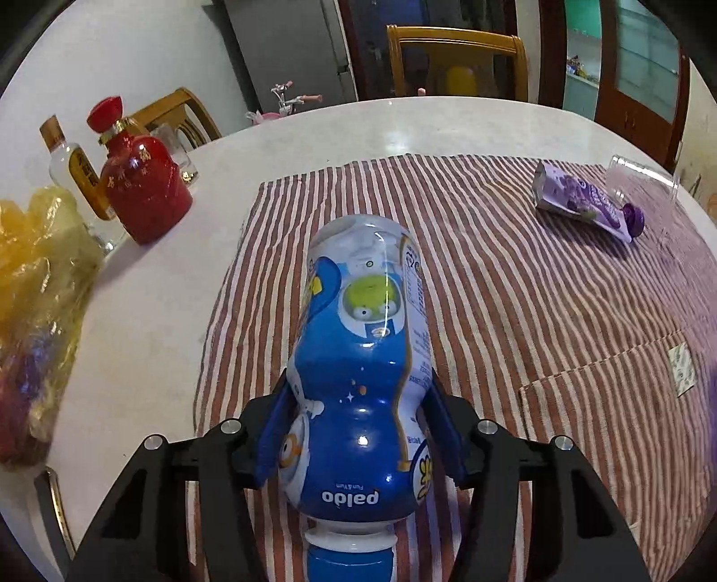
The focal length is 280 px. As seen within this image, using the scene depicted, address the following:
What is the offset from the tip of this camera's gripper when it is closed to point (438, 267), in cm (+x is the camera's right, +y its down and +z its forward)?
(5.0, -5.7, 3.3)

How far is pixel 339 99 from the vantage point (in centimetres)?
126.8

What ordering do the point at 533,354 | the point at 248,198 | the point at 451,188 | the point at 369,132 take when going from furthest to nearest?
the point at 369,132
the point at 248,198
the point at 451,188
the point at 533,354

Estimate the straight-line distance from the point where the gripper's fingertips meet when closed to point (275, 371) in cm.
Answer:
4.4

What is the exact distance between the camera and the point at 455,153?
0.833 feet

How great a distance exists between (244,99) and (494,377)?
1.821m

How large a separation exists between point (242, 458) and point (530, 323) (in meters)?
0.148

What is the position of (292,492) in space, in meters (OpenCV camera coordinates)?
(-0.020, 0.057, 0.067)

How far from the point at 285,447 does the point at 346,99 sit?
5.748ft

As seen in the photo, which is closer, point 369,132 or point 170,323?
point 170,323

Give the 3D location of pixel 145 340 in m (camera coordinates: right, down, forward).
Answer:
(-0.167, 0.030, 0.169)

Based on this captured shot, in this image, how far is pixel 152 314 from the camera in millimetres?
185

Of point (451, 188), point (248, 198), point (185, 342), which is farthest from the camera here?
point (248, 198)

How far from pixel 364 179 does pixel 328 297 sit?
181 millimetres

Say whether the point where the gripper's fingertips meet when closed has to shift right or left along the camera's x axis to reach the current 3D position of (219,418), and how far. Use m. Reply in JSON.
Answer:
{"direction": "left", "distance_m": 0.074}

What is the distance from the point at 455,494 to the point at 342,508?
0.196 feet

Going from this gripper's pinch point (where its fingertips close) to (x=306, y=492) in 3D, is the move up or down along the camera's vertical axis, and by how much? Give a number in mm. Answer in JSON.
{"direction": "down", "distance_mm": 20}

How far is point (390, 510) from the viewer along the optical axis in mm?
61

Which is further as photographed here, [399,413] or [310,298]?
[310,298]

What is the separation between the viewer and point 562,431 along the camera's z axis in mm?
94

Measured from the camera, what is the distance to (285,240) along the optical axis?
201 millimetres

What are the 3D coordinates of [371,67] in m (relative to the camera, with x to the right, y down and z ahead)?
(0.118, -1.938, 1.654)

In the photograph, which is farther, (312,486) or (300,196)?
(300,196)

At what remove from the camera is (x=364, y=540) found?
6.0 centimetres

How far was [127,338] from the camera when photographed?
0.174m

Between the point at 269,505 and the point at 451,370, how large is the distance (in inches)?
4.26

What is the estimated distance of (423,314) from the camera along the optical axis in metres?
0.105
